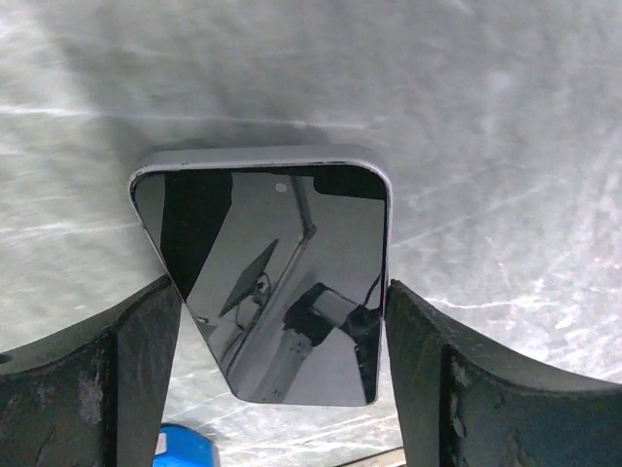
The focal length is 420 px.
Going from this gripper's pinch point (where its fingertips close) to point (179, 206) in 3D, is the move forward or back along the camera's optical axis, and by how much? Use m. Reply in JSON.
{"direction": "back", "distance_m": 0.032}

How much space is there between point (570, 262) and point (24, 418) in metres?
0.239

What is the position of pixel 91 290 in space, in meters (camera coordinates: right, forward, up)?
(-0.075, 0.142, -0.020)

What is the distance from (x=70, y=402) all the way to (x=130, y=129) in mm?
67

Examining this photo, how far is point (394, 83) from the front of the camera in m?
0.121

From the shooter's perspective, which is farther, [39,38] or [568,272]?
[568,272]

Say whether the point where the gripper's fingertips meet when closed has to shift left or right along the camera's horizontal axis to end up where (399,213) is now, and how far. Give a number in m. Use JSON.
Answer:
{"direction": "right", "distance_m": 0.042}

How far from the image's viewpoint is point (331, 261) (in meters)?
0.132

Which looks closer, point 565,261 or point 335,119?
point 335,119

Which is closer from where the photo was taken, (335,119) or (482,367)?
(482,367)

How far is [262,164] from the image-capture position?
0.358 ft

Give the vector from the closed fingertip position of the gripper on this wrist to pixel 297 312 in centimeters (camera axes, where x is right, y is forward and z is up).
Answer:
(0.4, 0.2, -1.0)

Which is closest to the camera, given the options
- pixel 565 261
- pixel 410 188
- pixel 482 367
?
pixel 482 367

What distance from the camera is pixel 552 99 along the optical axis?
0.463ft

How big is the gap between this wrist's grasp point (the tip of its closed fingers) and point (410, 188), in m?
0.056

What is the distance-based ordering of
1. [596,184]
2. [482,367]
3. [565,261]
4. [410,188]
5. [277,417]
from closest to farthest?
[482,367]
[410,188]
[596,184]
[565,261]
[277,417]

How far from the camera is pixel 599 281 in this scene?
0.245 metres

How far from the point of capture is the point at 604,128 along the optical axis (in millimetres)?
158

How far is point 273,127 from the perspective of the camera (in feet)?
0.392

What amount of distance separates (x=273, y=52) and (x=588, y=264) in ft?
0.685

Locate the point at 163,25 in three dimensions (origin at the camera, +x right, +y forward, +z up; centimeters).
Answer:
(-3.3, 9.4, 4.7)

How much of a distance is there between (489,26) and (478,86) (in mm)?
17

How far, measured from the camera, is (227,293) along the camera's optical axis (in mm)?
141

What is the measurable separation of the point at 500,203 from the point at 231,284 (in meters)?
0.112

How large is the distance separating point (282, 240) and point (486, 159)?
0.267 feet

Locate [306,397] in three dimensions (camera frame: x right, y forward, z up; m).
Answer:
(-0.002, 0.197, -0.077)

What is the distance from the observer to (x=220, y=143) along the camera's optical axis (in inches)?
4.63
